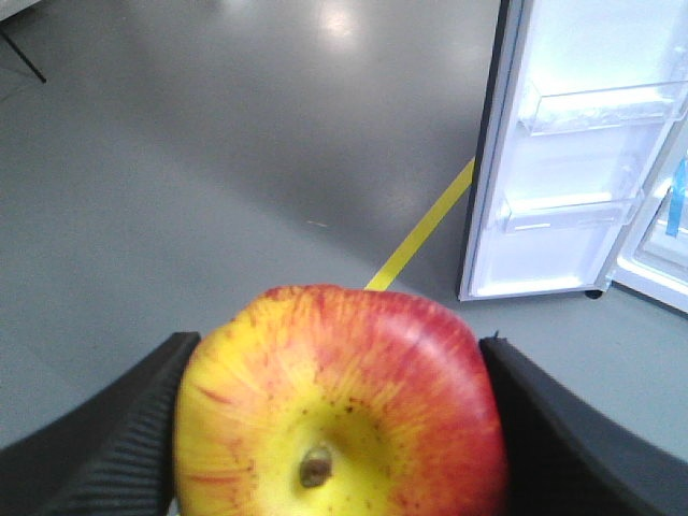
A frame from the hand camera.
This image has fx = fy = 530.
**Question:** How far from the camera would you say the point at (310,61) is? Answer in m. Round it.
**Answer:** 2.4 m.

**Question:** depth from camera for the point at (310,65)
Answer in m. Round it.
**Answer:** 2.4 m.

**Question:** The point at (535,223): more than 0.49 m from the lens or not? (Y/N)
**Answer:** Y.

**Question:** Measure the straight-line distance from the point at (54,122) to the point at (310,61). Answer in m. Round it.
**Answer:** 1.1 m.

